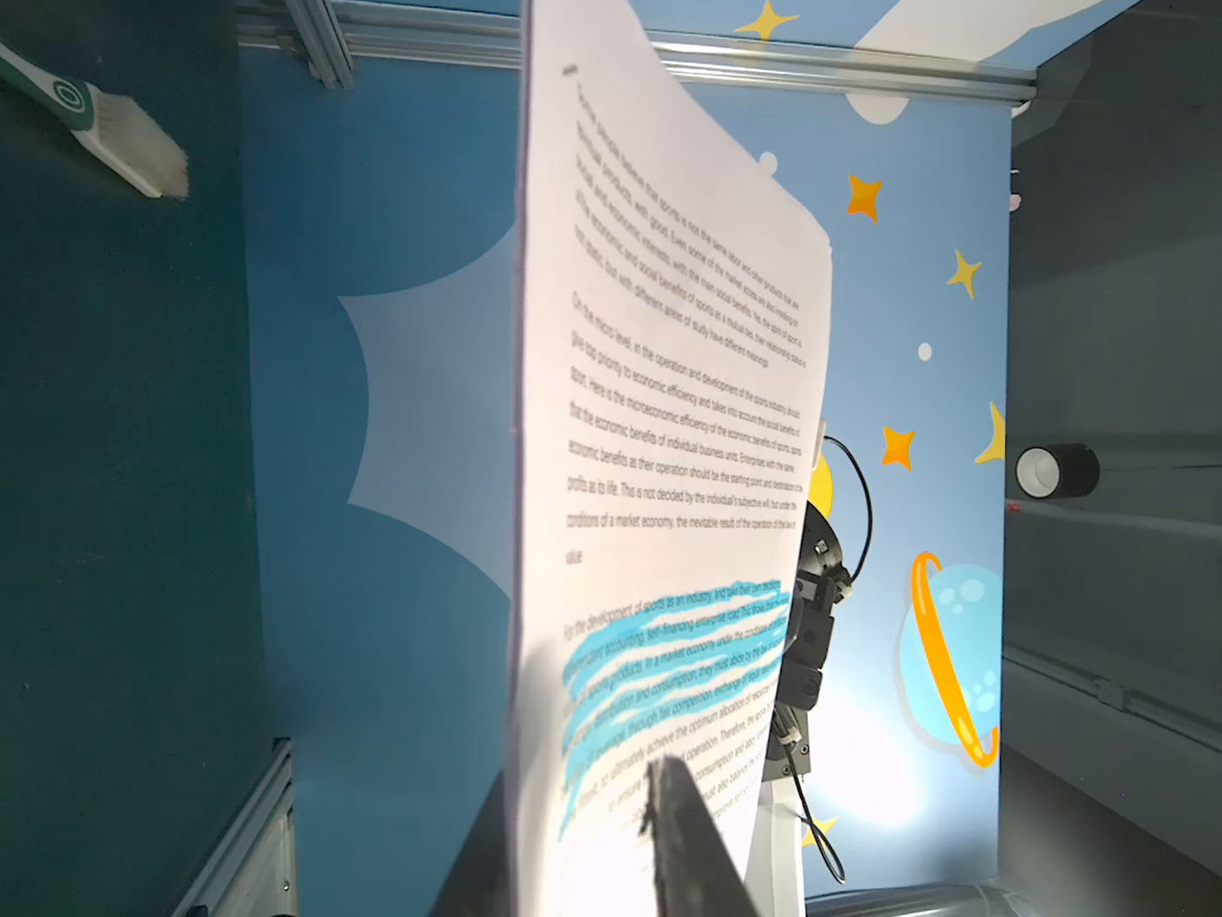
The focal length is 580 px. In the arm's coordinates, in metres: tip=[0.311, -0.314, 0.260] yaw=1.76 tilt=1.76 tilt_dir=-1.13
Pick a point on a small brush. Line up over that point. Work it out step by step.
Small brush: at (110, 124)
Going straight down, the gripper lands: left of the picture
Gap right in the picture ≈ -0.322 m (as if seen from straight overhead; perspective puts the point's pixel right of the landing spot)
Gap up in the picture ≈ -0.163 m
Picture right, in the arm's axes = (cos(yaw), sin(yaw)) = (cos(1.76), sin(1.76)) = (-0.188, 0.982)
Picture up, in the arm's axes = (-sin(yaw), cos(yaw)) = (-0.982, -0.188)
Move = gap right × picture right + gap up × picture up = -0.322 × (-0.188, 0.982) + (-0.163) × (-0.982, -0.188) = (0.221, -0.286) m
Goal = tip + move = (0.311, -0.314) + (0.221, -0.286) = (0.532, -0.600) m
Distance to move = √(0.221² + (-0.286)²) = 0.361 m
Lined up to begin with (within 0.02 m)? 0.361 ≥ 0.02, so no
